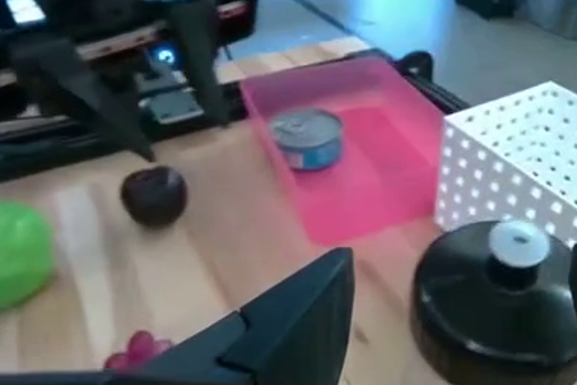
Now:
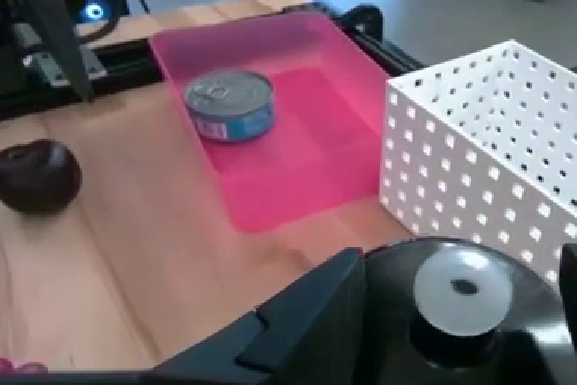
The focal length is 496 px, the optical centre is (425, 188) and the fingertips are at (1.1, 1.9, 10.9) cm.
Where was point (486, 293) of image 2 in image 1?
[533, 243]
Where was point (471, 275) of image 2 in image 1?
[525, 235]
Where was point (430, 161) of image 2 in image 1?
[481, 184]
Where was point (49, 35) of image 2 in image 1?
[201, 82]
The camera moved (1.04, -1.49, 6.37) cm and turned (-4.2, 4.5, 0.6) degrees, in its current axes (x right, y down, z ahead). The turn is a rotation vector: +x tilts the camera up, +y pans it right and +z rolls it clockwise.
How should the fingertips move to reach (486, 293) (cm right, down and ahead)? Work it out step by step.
Match in image 1: (533, 243)
Lens distortion: small
Corrected for the turn = (533, 243) rotated by (4.2, -4.5, -0.6) degrees = (493, 205)
Parallax in y = 205 - 293 = -88 px
Pixels from centre = 205 - 188 = 17 px
Depth = (focal length * move down - pixels from centre * move ahead) / parallax = (496 * (-1.49) - 17 * 6.37) / (-88) = (-739.04 - 108.29) / (-88) = -847.33 / (-88) = 9.6 cm
Right of the camera = (x - centre x) * depth / focal length = (486 - 425) * 9.6 / 496 = 1.2 cm
Down from the camera = (y - centre y) * depth / focal length = (293 - 188) * 9.6 / 496 = 2.0 cm
Offset = (right, down, depth) - fingertips = (1.2, 2.0, 9.6) - (1.1, 1.9, 10.9) = (0.1, 0.1, -1.3) cm
If I closed now, would that point be between the fingertips? yes
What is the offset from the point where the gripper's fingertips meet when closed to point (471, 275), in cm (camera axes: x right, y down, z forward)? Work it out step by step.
Match in image 1: (525, 235)
Lens distortion: small
Corrected for the turn = (525, 235) rotated by (4.2, -4.5, -0.6) degrees = (485, 197)
Parallax in y = 197 - 275 = -78 px
Pixels from centre = 197 - 188 = 9 px
Depth = (focal length * move down - pixels from centre * move ahead) / parallax = (496 * (-1.49) - 9 * 6.37) / (-78) = (-739.04 - 57.33) / (-78) = -796.37 / (-78) = 10.2 cm
Right of the camera = (x - centre x) * depth / focal length = (471 - 425) * 10.2 / 496 = 0.9 cm
Down from the camera = (y - centre y) * depth / focal length = (275 - 188) * 10.2 / 496 = 1.8 cm
Offset = (right, down, depth) - fingertips = (0.9, 1.8, 10.2) - (1.1, 1.9, 10.9) = (-0.2, -0.1, -0.7) cm
If I closed now, would that point be between the fingertips? yes
